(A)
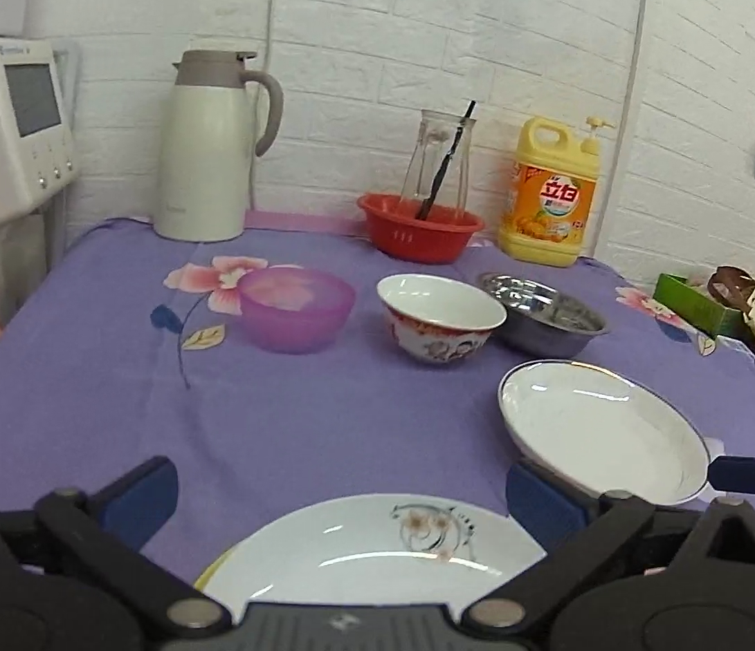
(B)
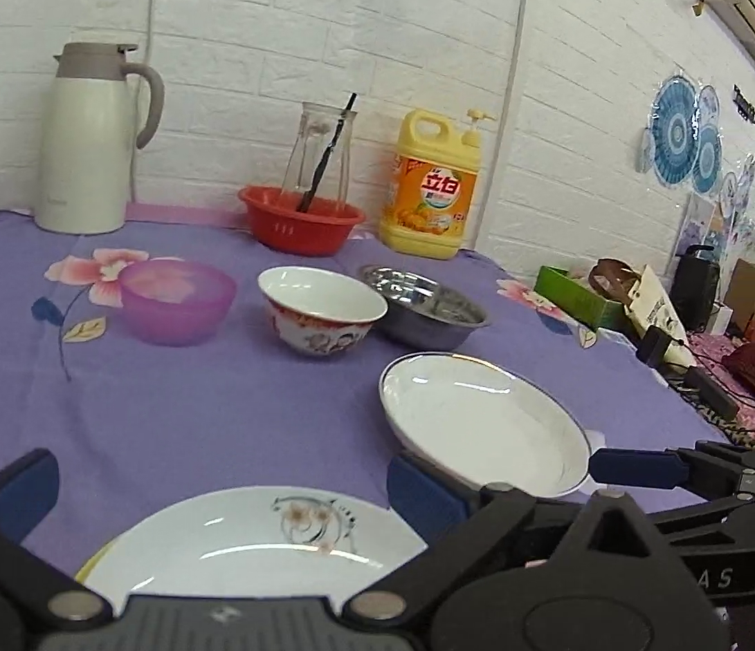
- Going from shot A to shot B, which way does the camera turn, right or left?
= right
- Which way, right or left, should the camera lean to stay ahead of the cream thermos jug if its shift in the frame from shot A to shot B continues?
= left
